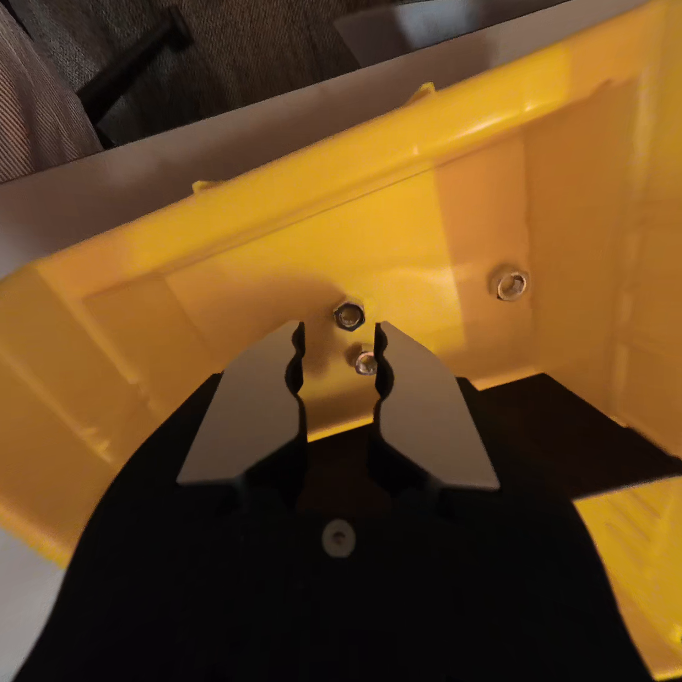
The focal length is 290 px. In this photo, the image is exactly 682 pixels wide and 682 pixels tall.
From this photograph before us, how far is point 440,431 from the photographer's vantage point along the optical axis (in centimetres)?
7.6

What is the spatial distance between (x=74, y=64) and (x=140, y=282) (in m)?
0.932

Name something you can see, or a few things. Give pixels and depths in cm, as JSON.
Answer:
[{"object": "yellow bin", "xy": [258, 206], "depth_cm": 9.0}, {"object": "white table", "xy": [111, 177], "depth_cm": 12.8}, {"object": "black divider", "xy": [553, 417], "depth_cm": 14.9}, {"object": "steel hex nut", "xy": [348, 316], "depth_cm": 15.8}]

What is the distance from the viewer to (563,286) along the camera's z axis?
0.443 ft

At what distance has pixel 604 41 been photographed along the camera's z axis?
7.7cm

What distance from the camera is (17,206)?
130 millimetres

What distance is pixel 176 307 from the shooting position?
0.483 feet

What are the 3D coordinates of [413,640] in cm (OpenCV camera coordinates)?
(1.0, 4.2, 4.0)

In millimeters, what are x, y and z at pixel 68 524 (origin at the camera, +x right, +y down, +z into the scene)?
(-80, 54, 84)

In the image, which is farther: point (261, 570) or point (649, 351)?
point (649, 351)

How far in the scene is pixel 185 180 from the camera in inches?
5.11

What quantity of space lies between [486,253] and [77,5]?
1018mm

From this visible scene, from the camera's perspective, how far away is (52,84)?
0.240 m

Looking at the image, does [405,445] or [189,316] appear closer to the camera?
[405,445]

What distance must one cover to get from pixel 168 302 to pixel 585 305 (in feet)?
0.644

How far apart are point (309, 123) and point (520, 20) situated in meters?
0.091

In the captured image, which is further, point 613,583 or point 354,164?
point 613,583

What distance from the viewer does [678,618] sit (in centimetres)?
14.6
